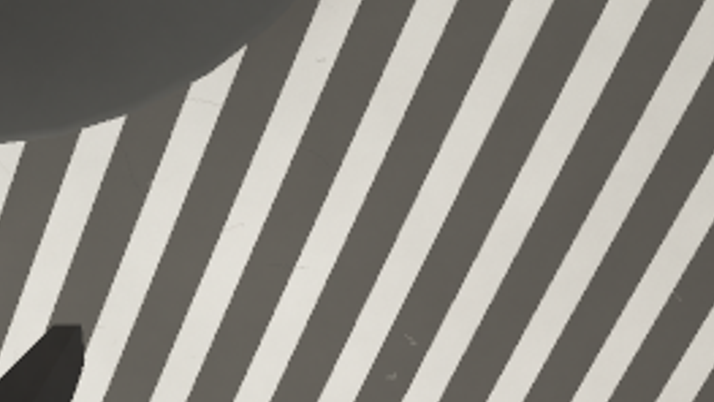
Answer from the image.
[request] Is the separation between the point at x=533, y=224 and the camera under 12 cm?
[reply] No
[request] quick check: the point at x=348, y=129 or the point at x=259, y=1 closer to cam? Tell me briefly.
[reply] I'd say the point at x=259, y=1.
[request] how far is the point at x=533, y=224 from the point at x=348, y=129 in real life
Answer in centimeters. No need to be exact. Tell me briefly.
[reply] Approximately 6 cm.
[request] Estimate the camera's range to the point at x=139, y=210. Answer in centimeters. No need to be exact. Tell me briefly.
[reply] 25 cm, roughly.
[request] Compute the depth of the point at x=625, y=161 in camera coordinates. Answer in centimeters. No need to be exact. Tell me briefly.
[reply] Maybe 26 cm.
